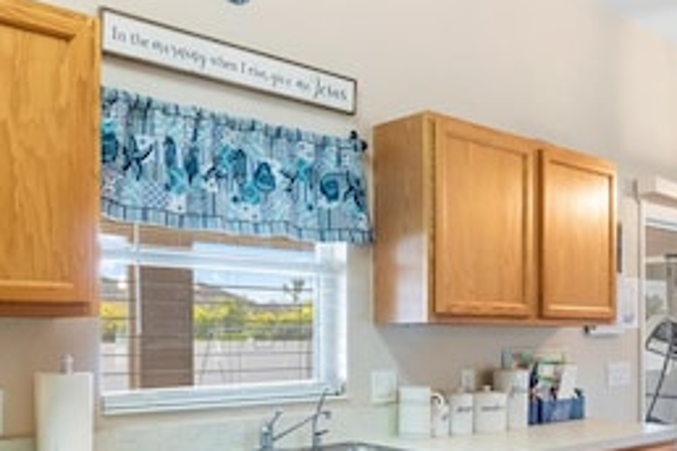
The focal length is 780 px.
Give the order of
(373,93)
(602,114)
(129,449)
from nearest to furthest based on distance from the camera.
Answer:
(129,449)
(373,93)
(602,114)

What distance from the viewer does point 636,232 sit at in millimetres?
4258

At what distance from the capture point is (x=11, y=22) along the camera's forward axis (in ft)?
7.07

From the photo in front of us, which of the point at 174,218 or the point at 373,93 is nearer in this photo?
the point at 174,218

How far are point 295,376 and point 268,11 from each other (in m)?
1.34

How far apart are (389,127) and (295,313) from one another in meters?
0.82

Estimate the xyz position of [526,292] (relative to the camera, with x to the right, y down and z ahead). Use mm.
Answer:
(804, 289, 3230)

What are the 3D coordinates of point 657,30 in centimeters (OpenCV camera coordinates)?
(188, -112, 457)

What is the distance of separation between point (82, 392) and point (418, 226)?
4.40ft

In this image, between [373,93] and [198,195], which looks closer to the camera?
[198,195]

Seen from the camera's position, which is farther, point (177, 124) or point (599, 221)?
point (599, 221)

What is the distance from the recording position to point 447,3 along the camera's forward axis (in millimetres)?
3558

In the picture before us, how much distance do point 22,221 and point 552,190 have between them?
2157mm

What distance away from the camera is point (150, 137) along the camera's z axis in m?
2.59

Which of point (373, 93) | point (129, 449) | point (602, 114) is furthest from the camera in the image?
point (602, 114)

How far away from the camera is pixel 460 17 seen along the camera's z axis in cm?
360

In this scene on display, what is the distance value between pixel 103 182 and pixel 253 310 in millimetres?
719

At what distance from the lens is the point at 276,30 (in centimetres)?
301

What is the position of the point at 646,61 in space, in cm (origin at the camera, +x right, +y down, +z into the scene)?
(180, -93, 451)

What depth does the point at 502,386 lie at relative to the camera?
3.40 meters

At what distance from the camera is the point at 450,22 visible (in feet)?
11.7

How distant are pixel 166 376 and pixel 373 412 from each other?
2.76 feet

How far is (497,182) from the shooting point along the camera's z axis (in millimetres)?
3168
